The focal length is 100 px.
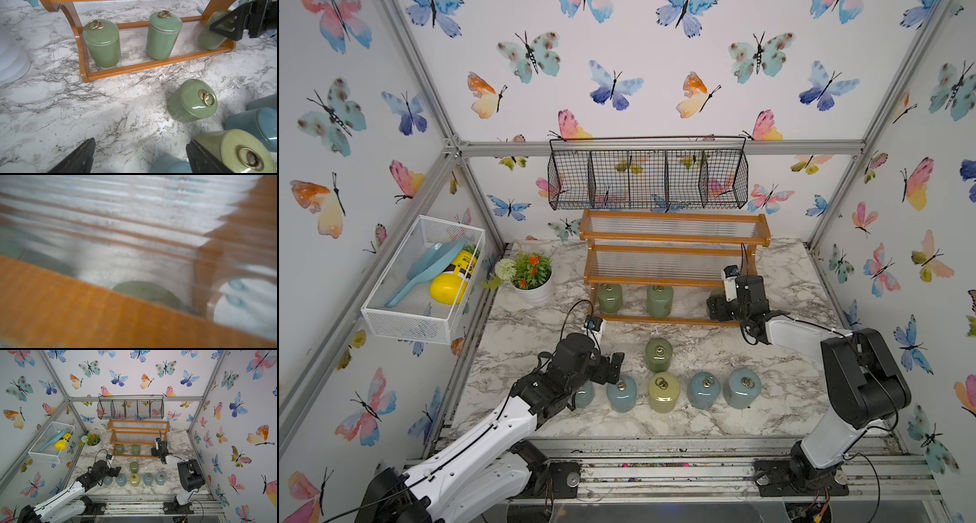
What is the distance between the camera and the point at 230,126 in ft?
0.749

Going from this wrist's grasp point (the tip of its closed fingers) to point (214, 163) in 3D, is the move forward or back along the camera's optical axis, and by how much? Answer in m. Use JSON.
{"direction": "back", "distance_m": 0.031}

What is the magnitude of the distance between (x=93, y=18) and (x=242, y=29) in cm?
44.2

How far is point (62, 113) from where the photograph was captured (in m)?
0.220

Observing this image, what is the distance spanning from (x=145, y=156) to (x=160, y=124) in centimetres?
7.1

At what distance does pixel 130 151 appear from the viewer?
0.671ft

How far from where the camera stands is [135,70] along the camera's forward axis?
0.878 ft

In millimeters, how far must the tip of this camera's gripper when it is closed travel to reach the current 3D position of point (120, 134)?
136

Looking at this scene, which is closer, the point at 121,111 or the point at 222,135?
the point at 222,135

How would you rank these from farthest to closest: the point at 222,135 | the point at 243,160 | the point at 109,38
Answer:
the point at 109,38
the point at 222,135
the point at 243,160

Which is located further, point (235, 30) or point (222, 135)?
point (235, 30)

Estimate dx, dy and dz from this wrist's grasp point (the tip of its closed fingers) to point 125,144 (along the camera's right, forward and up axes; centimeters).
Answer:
(-3.2, 11.4, -6.3)

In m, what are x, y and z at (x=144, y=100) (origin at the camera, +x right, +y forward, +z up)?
(0.011, 0.254, -0.031)

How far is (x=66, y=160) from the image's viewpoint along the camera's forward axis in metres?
0.065

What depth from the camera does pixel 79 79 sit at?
258 millimetres

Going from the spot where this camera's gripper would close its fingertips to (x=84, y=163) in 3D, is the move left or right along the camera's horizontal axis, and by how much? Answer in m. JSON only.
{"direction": "left", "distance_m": 0.046}

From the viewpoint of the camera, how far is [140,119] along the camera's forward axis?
0.234 meters

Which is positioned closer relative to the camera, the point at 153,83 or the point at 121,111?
the point at 121,111

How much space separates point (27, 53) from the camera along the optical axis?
0.272 m

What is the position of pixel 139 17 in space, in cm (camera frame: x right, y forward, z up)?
(-0.1, 39.6, 26.7)

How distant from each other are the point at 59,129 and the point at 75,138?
0.131 feet

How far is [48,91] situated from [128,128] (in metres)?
0.212

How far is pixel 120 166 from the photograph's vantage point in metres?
0.192

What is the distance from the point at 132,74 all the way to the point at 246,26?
272 mm

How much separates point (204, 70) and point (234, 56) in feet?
0.529

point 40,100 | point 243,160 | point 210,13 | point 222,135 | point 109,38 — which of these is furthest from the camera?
point 210,13

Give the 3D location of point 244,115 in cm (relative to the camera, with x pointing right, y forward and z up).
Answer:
(22.7, 21.0, -5.6)
